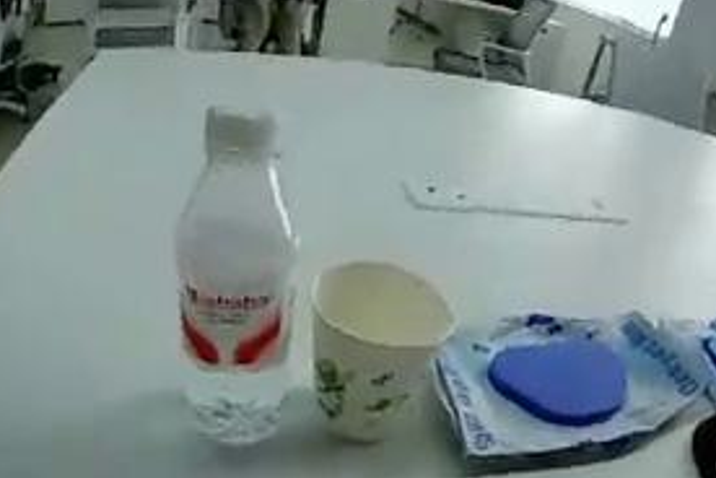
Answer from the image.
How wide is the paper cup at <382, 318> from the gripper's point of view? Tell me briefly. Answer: My estimate is 0.059 metres.
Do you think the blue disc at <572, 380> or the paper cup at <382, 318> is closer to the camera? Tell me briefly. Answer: The paper cup is nearer the lens.
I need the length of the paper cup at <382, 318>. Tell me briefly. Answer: It comes to about 0.095 metres.
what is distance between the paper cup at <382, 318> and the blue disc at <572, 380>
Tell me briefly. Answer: Best guess: 0.151 metres.
